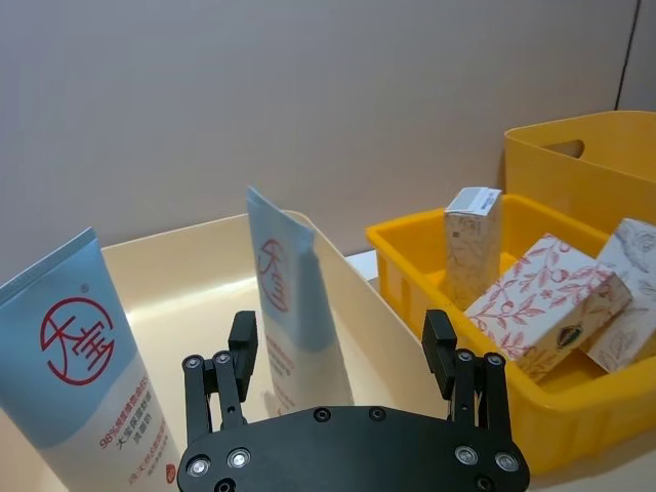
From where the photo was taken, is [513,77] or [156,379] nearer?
[156,379]

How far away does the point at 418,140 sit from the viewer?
46.1cm

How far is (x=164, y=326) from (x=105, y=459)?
238mm

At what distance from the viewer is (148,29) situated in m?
0.339

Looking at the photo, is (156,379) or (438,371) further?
(156,379)

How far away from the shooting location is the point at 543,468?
0.770 ft

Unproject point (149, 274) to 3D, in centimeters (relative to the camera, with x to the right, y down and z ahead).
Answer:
(-18.6, 2.7, 41.9)

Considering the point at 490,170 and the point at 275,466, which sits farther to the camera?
the point at 490,170

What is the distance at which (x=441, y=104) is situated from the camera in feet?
1.473

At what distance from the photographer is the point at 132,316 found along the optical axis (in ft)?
1.369

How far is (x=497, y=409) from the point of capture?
14.1 cm

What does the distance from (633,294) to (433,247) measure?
7.27 inches

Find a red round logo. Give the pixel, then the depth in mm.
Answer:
(82, 380), 170 mm

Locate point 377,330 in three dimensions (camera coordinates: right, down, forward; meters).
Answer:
(0.037, 0.061, 0.298)

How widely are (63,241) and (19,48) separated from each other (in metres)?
0.172

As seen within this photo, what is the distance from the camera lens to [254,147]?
0.410 m

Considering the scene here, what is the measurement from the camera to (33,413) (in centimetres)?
15.5

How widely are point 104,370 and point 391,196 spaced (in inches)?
14.48
